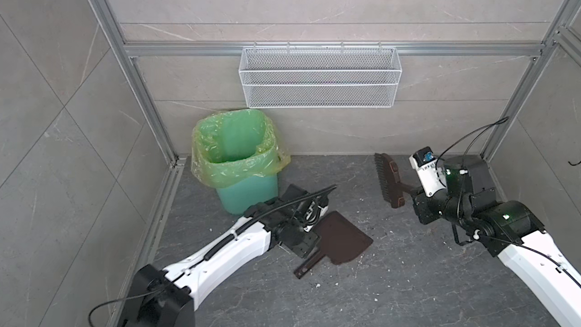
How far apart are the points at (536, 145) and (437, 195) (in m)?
0.604
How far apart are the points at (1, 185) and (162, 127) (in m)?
0.588
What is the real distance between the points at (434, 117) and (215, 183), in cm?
76.0
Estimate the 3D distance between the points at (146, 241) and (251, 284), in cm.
40.6
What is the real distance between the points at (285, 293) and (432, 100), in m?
0.763
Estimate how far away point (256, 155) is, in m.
0.879
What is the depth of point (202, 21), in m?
0.891
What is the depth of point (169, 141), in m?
1.202
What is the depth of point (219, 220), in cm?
105.3
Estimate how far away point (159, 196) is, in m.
1.187
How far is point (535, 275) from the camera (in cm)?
46.0
